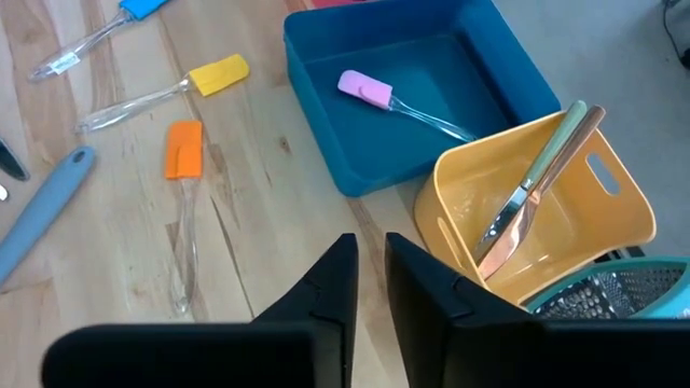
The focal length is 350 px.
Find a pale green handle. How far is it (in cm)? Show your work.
Pixel: (578, 108)
Opposite edges: (525, 189), (582, 103)
Span in pixels = sqrt((582 - 525)^2 + (189 - 103)^2) = 103 px
Actual span: about 10.2 cm
Depth = focal length * actual span / span in pixels = 350 * 10.2 / 103 = 34.7 cm
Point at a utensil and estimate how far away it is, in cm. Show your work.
Pixel: (49, 201)
Opposite edges: (29, 203), (53, 221)
Span in pixels = sqrt((53 - 29)^2 + (221 - 203)^2) = 30 px
Actual span: about 2.4 cm
Depth = focal length * actual span / span in pixels = 350 * 2.4 / 30 = 28.0 cm
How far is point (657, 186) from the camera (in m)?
1.667
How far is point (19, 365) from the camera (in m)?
0.251
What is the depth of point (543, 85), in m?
0.377
